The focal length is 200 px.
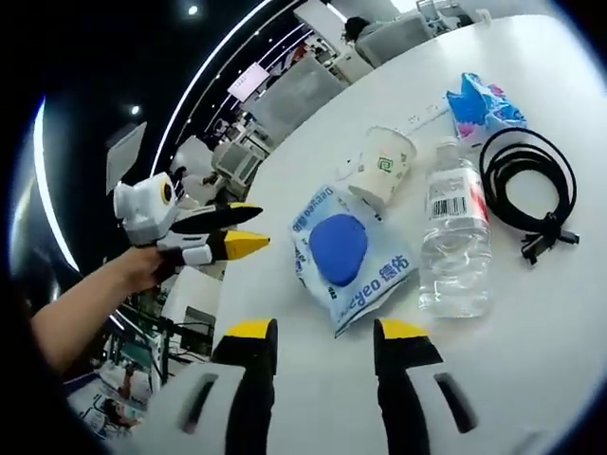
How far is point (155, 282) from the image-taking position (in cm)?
18.4

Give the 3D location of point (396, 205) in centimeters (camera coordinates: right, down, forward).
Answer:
(9.6, -3.3, 24.2)

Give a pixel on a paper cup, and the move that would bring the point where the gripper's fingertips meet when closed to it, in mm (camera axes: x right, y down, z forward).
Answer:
[381, 163], offset (59, -134, 88)

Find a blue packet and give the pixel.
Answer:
(479, 100)

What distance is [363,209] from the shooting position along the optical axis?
254 millimetres

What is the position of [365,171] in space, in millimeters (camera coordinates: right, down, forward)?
(52, -70, 222)

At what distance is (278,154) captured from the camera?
0.841 m

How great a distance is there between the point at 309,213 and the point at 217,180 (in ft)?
11.800

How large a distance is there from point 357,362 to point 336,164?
14.28 inches

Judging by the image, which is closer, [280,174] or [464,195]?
[464,195]

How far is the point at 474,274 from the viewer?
10.6 cm

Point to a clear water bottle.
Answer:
[457,237]

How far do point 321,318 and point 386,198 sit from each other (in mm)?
169

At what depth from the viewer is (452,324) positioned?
13.0 cm

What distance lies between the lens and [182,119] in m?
3.821

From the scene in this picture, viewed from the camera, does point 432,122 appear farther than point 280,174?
No

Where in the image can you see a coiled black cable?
(526,180)

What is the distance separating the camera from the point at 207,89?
364.4 cm

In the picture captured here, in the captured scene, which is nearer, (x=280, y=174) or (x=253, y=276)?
(x=253, y=276)

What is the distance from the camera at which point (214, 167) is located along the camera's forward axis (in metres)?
2.625

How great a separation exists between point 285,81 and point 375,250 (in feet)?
3.437
